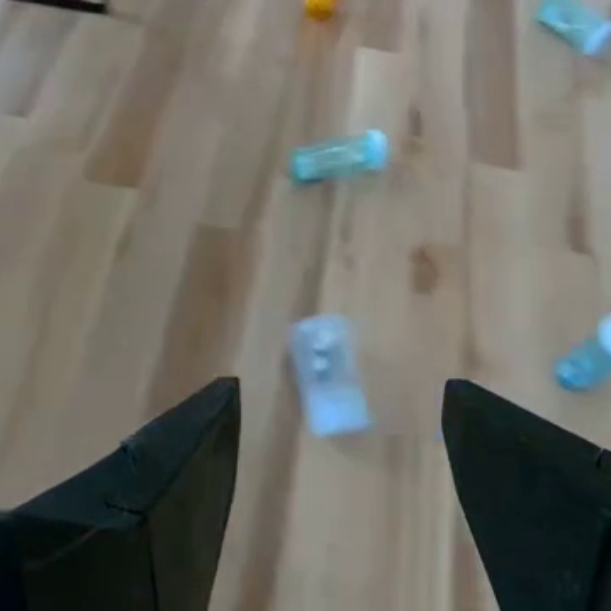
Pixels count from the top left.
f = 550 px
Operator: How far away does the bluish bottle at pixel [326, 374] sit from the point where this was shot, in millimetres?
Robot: 298
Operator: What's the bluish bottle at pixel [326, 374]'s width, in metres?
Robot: 0.036
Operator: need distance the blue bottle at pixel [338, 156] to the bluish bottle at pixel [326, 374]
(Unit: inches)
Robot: 6.3
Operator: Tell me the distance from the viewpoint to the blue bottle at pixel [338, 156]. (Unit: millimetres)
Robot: 375
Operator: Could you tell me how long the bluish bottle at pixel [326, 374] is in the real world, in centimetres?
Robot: 6.5
